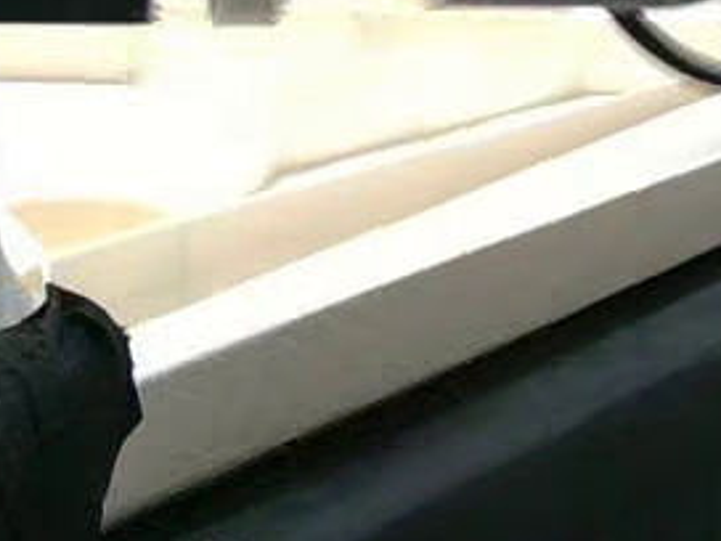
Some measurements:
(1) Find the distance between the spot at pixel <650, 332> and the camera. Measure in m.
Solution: Roughly 0.294m
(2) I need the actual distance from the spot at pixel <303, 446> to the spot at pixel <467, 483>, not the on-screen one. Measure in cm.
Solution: Roughly 3.9cm
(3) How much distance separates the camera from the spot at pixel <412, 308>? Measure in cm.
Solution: Roughly 25.1cm
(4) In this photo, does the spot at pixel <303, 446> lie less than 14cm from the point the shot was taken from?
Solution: Nope
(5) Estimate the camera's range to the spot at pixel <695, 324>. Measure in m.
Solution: Roughly 0.298m
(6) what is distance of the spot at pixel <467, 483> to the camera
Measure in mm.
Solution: Roughly 252mm
